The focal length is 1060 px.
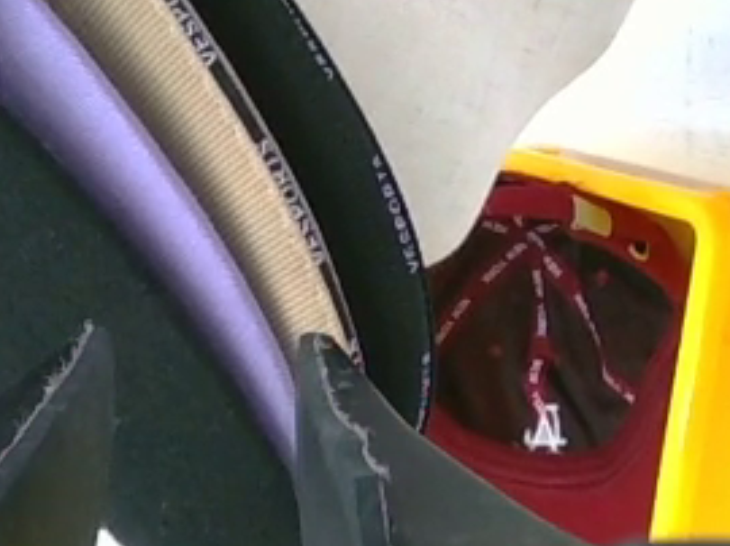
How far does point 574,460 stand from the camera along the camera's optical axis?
62.5 centimetres

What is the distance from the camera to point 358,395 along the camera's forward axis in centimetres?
11.7

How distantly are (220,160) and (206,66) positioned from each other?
0.015 m

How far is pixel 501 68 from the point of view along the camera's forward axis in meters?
0.233

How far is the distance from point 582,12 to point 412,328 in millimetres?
102

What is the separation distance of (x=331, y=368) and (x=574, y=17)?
0.142 meters

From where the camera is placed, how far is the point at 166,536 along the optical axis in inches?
7.50

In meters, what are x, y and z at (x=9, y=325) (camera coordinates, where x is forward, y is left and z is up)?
(0.179, 0.062, -0.009)

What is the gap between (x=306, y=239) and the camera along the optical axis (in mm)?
165

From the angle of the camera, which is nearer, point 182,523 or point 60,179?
point 60,179

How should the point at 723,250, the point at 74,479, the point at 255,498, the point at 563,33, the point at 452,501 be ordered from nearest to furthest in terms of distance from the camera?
the point at 452,501 < the point at 74,479 < the point at 255,498 < the point at 563,33 < the point at 723,250

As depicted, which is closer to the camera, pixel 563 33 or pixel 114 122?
pixel 114 122

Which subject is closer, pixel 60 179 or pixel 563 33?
pixel 60 179

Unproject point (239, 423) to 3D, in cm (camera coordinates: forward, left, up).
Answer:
(17.6, 2.1, -2.5)

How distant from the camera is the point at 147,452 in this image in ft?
0.599

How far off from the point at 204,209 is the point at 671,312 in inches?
16.78

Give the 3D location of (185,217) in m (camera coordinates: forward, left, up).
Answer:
(0.165, 0.028, 0.009)

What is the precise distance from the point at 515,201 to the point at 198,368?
414mm

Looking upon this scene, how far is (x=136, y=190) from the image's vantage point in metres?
0.165

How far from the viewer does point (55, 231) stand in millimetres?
167

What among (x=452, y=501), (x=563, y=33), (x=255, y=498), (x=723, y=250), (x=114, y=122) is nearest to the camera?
(x=452, y=501)

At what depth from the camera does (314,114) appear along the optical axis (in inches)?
6.54

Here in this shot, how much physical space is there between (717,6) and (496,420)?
0.275 m
